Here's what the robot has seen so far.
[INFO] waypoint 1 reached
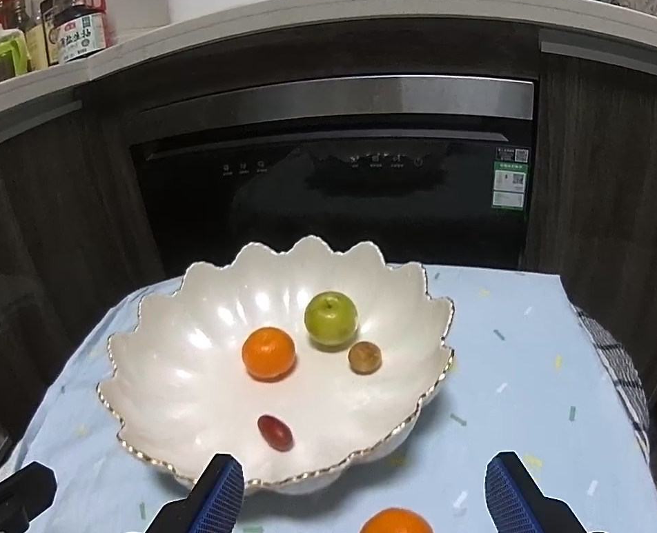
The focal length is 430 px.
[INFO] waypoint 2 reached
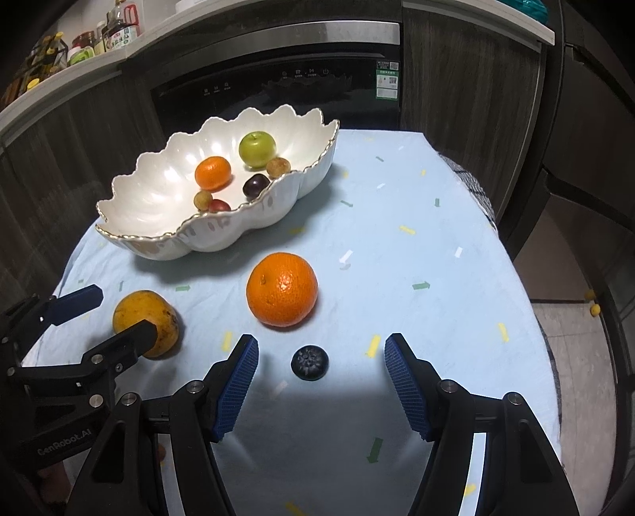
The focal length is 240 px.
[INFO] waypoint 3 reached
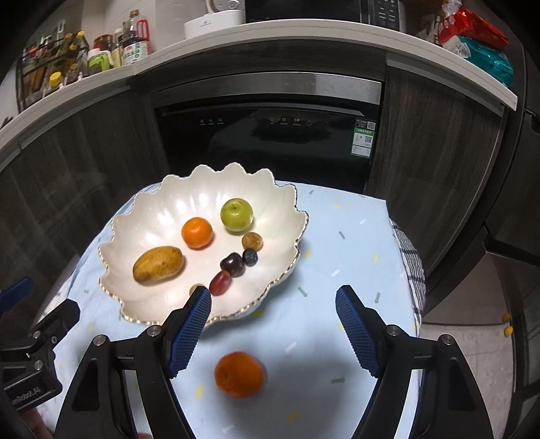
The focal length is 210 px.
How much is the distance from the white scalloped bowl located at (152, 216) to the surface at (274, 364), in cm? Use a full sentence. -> Taking depth into account, the white scalloped bowl located at (152, 216) and the surface at (274, 364) are 29.0 cm apart.
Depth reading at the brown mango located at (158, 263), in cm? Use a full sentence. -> In this image, the depth of the brown mango located at (158, 263) is roughly 23.0 cm.
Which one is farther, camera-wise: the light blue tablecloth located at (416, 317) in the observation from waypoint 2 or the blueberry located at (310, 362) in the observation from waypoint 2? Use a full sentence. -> Of the light blue tablecloth located at (416, 317) in the observation from waypoint 2 and the blueberry located at (310, 362) in the observation from waypoint 2, the one sitting further away is the light blue tablecloth.
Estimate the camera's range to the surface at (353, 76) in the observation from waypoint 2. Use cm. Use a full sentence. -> Relative to the camera, the surface at (353, 76) in the observation from waypoint 2 sits at a depth of 35.6 cm.
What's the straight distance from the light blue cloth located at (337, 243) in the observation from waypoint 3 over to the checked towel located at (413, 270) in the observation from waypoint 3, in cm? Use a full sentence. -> The light blue cloth located at (337, 243) in the observation from waypoint 3 and the checked towel located at (413, 270) in the observation from waypoint 3 sit about 12.5 cm from each other.
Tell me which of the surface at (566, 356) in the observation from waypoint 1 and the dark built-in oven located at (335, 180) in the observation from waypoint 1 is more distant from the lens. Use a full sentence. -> Between the dark built-in oven located at (335, 180) in the observation from waypoint 1 and the surface at (566, 356) in the observation from waypoint 1, the one that lies farther from the camera is the dark built-in oven located at (335, 180) in the observation from waypoint 1.
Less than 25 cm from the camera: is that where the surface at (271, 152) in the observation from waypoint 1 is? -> no
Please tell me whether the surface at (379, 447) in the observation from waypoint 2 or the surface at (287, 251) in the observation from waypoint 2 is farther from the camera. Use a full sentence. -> Between the surface at (379, 447) in the observation from waypoint 2 and the surface at (287, 251) in the observation from waypoint 2, the one lying at greater depth is the surface at (287, 251) in the observation from waypoint 2.
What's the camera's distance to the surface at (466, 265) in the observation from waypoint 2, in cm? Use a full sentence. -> Seen from the camera, the surface at (466, 265) in the observation from waypoint 2 lies at a depth of 17.2 cm.
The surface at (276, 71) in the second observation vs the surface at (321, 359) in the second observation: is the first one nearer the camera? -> no
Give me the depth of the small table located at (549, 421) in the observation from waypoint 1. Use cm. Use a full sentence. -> Along the camera's viewing axis, the small table located at (549, 421) in the observation from waypoint 1 is 27.8 cm out.
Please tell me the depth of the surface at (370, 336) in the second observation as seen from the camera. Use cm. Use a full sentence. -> The surface at (370, 336) in the second observation has a depth from the camera of 14.8 cm.
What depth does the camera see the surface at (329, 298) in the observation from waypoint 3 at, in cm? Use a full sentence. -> The distance from the camera to the surface at (329, 298) in the observation from waypoint 3 is 23.3 cm.
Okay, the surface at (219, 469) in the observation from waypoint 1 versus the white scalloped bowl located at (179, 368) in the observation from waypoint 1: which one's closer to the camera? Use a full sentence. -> Of the surface at (219, 469) in the observation from waypoint 1 and the white scalloped bowl located at (179, 368) in the observation from waypoint 1, the camera is closer to the surface at (219, 469) in the observation from waypoint 1.
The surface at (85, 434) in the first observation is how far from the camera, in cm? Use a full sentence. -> The camera depth at the surface at (85, 434) in the first observation is 31.9 cm.
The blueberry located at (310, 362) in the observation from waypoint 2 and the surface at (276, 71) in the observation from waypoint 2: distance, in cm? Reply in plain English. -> Straight-line distance, the blueberry located at (310, 362) in the observation from waypoint 2 to the surface at (276, 71) in the observation from waypoint 2: 51.5 cm.
